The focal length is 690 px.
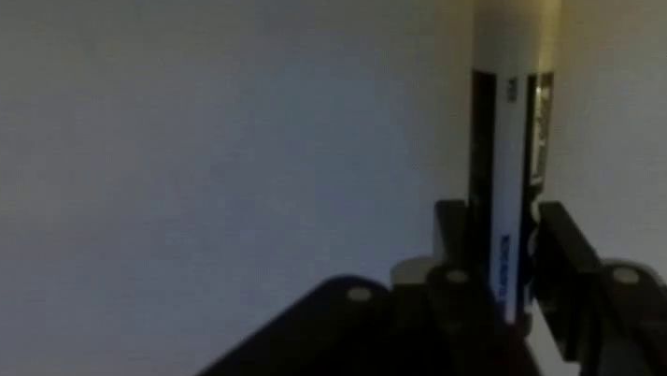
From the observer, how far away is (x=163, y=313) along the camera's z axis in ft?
0.704

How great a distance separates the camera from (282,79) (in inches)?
7.46

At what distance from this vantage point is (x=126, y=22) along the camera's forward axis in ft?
0.635

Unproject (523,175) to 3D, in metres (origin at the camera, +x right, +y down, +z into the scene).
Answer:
(0.041, -0.003, 0.146)

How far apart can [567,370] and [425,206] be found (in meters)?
0.062

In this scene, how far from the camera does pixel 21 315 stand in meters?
0.224

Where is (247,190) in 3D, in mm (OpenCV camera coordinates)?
(-25, 1, 200)

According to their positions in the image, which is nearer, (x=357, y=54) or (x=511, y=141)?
(x=511, y=141)

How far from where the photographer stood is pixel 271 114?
19.2 cm

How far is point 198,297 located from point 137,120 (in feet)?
0.183

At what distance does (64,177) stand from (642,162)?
165mm

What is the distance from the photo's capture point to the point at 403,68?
0.183m

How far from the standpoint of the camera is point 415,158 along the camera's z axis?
188mm

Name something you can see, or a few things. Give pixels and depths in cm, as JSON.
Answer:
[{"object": "marker", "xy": [513, 120], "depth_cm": 14.2}]

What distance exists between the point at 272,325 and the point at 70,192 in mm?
120

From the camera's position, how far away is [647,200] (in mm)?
179

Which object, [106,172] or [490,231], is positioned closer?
[490,231]

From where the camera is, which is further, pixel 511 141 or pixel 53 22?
pixel 53 22
